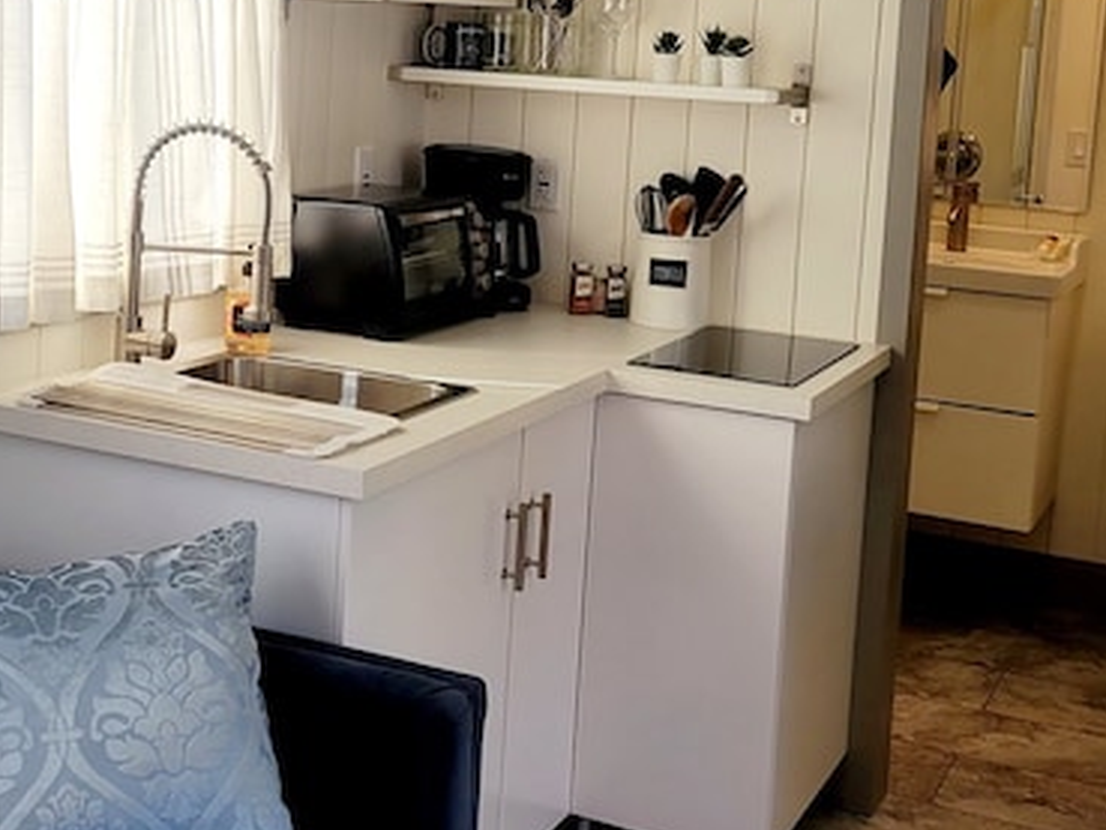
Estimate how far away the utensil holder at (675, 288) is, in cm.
385.9
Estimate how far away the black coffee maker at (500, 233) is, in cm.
406.2
